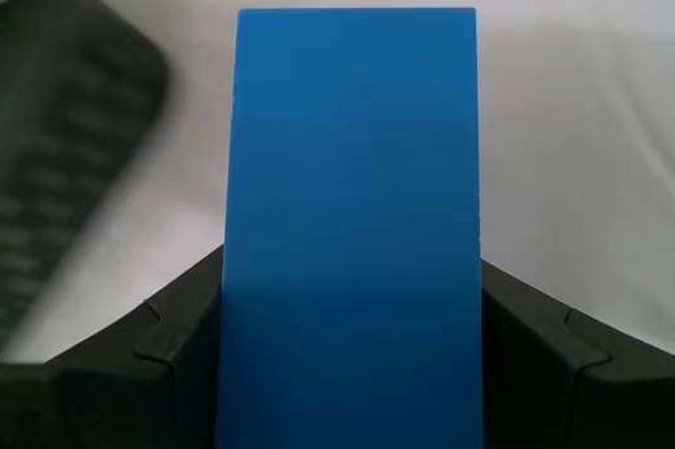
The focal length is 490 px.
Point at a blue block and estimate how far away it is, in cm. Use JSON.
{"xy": [350, 362], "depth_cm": 7.3}
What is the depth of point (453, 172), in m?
0.076
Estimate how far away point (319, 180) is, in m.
0.077
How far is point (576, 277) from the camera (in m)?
0.129
